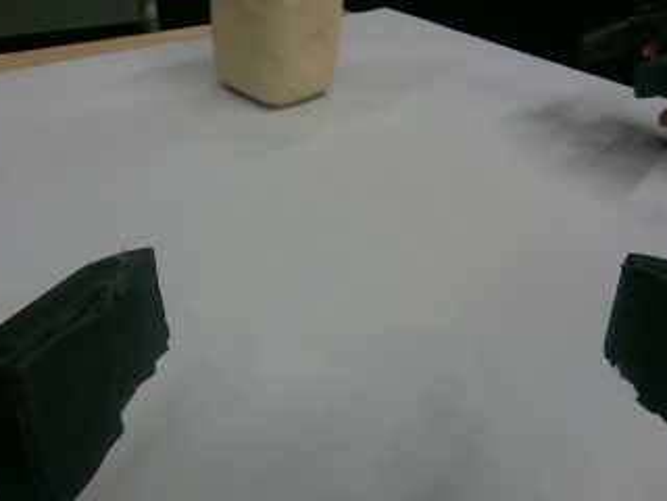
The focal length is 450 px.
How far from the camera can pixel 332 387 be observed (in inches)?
7.07

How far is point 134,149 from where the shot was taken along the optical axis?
29.8 cm

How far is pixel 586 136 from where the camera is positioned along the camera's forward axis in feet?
1.29

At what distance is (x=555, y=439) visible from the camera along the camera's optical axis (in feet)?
0.57

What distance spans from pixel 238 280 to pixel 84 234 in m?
0.09

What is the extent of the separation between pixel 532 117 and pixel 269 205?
0.28 metres

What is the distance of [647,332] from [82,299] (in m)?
0.09

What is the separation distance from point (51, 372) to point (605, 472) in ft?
0.61

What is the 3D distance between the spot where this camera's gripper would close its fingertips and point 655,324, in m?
0.06

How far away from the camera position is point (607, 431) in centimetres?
17.7

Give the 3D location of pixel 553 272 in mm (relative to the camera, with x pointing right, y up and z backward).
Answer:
(122, -12, -248)

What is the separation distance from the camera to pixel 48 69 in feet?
1.25

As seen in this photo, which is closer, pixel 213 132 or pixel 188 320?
pixel 188 320

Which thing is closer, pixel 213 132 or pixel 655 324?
pixel 655 324

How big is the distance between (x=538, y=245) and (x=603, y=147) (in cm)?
17.9

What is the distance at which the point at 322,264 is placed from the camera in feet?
0.76

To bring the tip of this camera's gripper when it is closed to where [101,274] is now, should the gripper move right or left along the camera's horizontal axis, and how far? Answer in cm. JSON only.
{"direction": "left", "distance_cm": 5.2}

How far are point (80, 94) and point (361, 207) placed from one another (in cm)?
24.4

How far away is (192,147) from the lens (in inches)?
12.11

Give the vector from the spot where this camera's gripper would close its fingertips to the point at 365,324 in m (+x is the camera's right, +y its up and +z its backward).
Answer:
(0.003, -0.026, -0.092)

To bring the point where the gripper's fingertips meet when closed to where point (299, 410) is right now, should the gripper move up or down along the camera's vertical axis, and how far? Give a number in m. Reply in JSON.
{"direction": "down", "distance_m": 0.053}

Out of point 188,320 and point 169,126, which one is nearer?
point 188,320

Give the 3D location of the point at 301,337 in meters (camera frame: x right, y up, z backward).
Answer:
(-0.014, -0.037, -0.196)

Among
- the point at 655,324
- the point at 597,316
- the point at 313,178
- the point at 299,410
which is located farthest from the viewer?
the point at 313,178

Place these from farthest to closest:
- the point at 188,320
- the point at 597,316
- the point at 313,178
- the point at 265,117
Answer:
1. the point at 265,117
2. the point at 313,178
3. the point at 597,316
4. the point at 188,320

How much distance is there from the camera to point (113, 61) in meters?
0.41

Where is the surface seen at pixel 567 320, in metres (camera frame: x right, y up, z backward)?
(0.116, -0.035, -0.221)
